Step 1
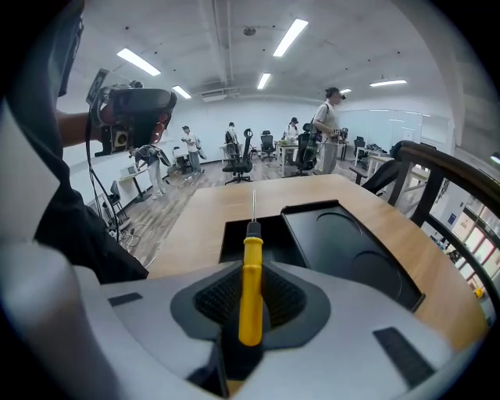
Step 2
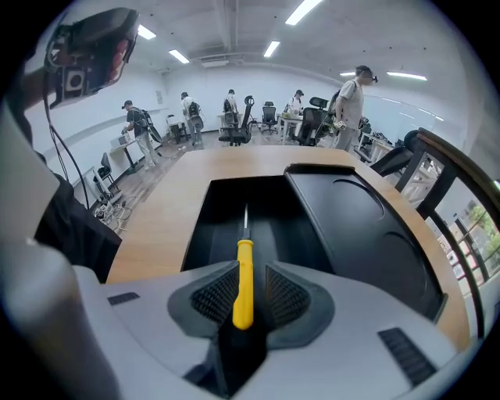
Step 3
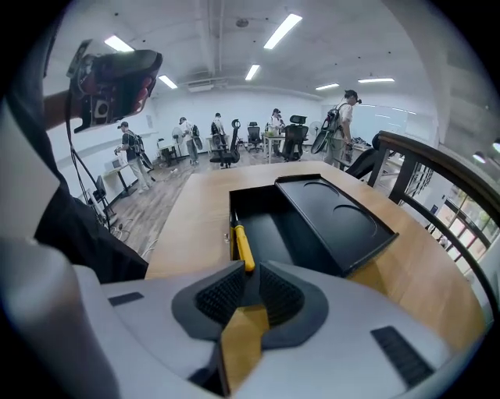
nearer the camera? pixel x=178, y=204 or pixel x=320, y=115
pixel x=178, y=204

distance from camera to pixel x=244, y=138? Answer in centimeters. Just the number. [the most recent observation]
476

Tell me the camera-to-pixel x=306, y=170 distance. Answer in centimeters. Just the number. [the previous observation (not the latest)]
17

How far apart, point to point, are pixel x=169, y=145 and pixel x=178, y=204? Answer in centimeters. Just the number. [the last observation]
482

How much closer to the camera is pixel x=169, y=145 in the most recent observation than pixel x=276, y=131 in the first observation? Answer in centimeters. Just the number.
97

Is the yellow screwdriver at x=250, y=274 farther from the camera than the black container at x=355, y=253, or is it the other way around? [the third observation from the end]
black container

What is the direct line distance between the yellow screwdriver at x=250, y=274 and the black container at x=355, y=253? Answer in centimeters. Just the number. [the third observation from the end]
16

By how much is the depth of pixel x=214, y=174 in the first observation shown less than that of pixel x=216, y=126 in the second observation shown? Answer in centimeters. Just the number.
64

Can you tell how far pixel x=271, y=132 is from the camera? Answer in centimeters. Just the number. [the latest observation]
267

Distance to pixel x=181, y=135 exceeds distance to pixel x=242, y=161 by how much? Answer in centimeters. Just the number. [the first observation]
193

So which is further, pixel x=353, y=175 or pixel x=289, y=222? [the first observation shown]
pixel x=353, y=175

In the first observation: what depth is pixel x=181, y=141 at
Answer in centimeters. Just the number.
439

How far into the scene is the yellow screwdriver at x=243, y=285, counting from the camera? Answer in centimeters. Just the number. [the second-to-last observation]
11

